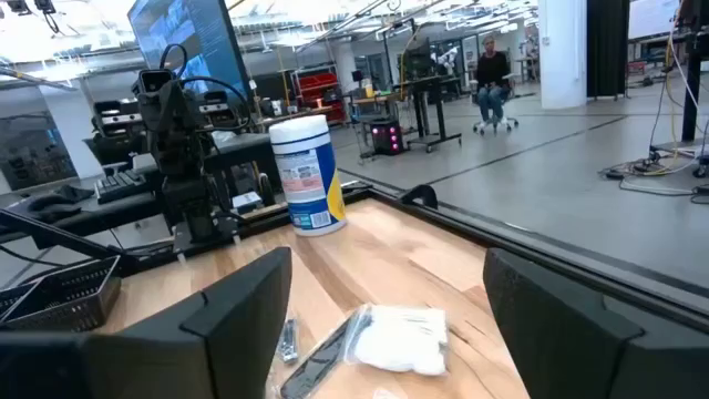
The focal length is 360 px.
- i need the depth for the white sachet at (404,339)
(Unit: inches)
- 13.1 in.
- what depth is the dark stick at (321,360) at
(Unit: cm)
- 36.1 cm.
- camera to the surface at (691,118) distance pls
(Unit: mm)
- 2997 mm.
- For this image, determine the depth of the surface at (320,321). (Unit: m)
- 0.423 m.
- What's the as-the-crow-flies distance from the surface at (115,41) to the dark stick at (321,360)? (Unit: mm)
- 5961 mm.
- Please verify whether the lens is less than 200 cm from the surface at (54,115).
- No.
